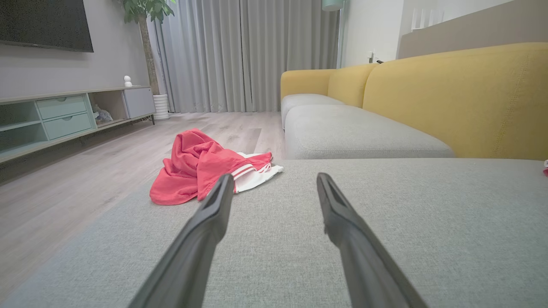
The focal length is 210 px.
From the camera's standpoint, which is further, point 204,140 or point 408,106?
point 408,106

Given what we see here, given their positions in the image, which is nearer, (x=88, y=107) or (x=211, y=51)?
(x=88, y=107)

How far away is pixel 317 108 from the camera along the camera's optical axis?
4.430 ft

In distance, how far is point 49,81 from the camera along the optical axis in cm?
171.7

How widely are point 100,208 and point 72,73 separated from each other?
71.50 inches

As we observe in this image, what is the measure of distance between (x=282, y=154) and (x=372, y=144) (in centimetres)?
96.2

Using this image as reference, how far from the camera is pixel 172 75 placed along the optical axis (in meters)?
3.533

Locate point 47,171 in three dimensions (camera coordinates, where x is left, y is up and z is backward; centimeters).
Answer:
(158.0, -5.9, -138.5)

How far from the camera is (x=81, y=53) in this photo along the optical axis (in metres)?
2.006

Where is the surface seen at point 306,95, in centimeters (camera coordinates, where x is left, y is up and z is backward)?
(-39.1, 82.0, -252.7)

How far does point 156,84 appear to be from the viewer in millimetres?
2995

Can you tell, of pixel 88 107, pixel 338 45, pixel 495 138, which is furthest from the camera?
pixel 338 45

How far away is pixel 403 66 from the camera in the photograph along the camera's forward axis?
1136mm

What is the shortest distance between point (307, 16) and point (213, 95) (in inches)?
77.59

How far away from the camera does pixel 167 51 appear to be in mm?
3405

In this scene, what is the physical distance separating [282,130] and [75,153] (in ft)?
6.346

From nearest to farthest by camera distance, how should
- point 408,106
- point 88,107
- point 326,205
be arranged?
point 326,205 < point 408,106 < point 88,107

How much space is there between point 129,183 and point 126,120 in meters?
1.418

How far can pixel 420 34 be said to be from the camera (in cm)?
140.2

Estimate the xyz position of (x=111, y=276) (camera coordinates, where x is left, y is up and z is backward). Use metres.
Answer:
(0.172, -0.120, -0.214)

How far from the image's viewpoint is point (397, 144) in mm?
708

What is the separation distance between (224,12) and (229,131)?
2.197 m

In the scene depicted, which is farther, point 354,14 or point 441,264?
point 354,14
